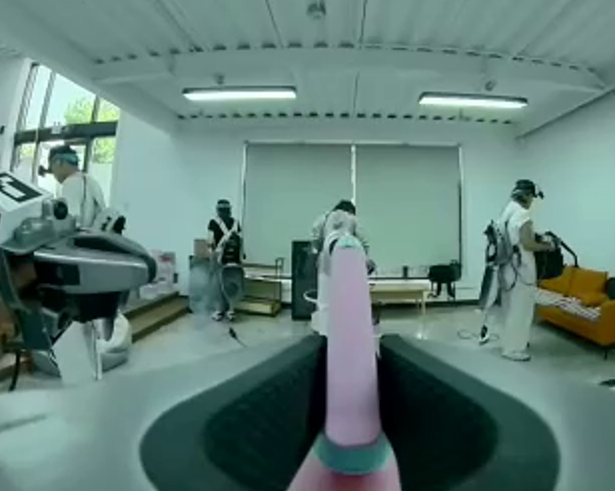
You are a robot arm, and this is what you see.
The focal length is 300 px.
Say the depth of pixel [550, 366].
Roughly 232.4 centimetres
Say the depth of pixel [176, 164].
Roughly 509.5 centimetres
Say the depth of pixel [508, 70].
Roughly 231.2 centimetres
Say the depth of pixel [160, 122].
Roughly 442.4 centimetres
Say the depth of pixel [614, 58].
Roughly 180.6 centimetres
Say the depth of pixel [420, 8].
Roughly 180.0 centimetres
